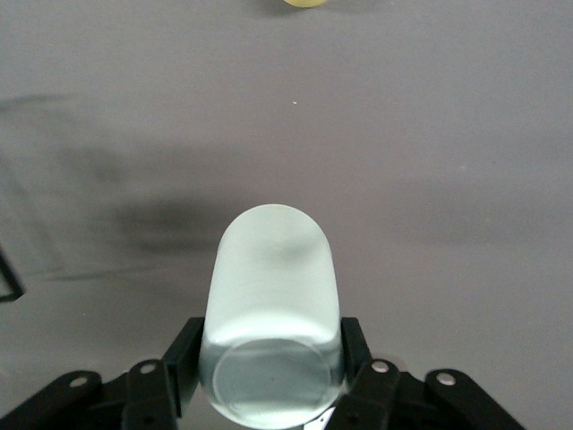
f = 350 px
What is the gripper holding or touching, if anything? The gripper has a pale, translucent, cup-like object between its black fingers.
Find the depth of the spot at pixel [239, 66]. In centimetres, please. 37.2
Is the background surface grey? Yes, the background surface is grey.
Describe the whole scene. Two black gripper fingers reach in from the bottom of the photo, with a pale, translucent, cup-like object between them. Behind it is a mostly bare grey surface with blurry shadows or reflections. A bit of something yellow shows at the top edge, and part of a black object shows at the left edge.
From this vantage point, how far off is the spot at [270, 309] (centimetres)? 11.7
